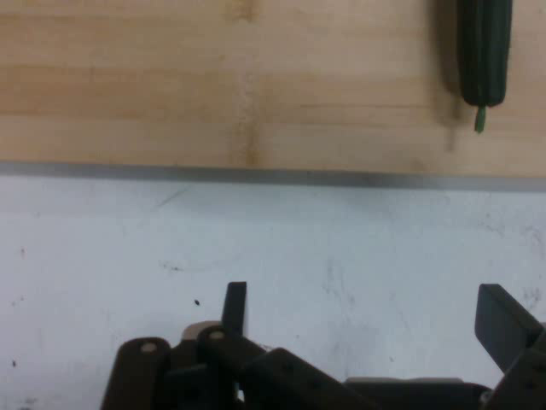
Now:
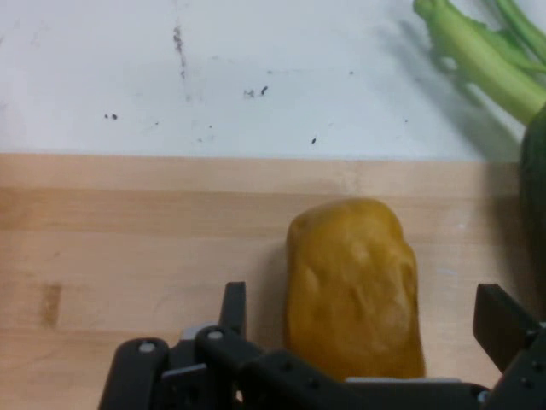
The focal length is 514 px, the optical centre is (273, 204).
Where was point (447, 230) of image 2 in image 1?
out of view
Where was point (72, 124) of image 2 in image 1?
out of view
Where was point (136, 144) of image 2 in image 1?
out of view
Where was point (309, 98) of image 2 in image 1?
out of view
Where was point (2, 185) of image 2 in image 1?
out of view
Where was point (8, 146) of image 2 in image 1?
out of view
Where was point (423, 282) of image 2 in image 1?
out of view
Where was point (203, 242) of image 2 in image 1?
out of view
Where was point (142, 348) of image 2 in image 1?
on the gripper
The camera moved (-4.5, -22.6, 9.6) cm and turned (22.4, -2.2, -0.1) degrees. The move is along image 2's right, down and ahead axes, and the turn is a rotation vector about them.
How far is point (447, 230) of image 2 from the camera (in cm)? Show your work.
Match in image 1: out of view, so can't triangulate
Estimated depth ≈ 26.7 cm
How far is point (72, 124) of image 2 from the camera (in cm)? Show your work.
Match in image 1: out of view, so can't triangulate
Estimated depth ≈ 30.6 cm
